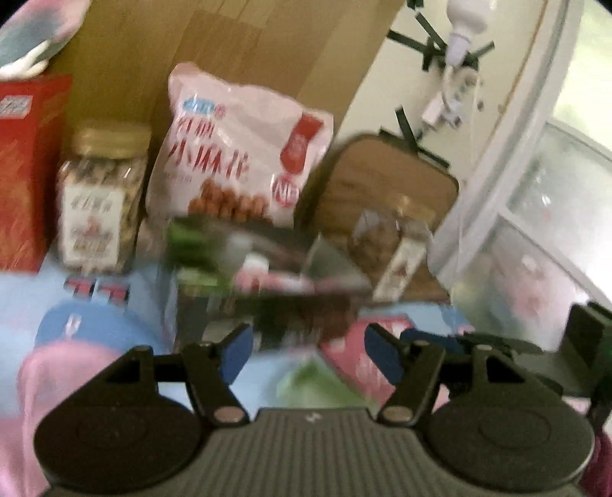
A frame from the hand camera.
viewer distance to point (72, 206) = 18.5 centimetres
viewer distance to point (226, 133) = 28.0 centimetres
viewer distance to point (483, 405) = 5.6 centimetres
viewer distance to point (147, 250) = 30.0 centimetres
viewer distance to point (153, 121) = 27.2 centimetres
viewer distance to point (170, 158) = 26.7 centimetres
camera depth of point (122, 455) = 3.9 centimetres
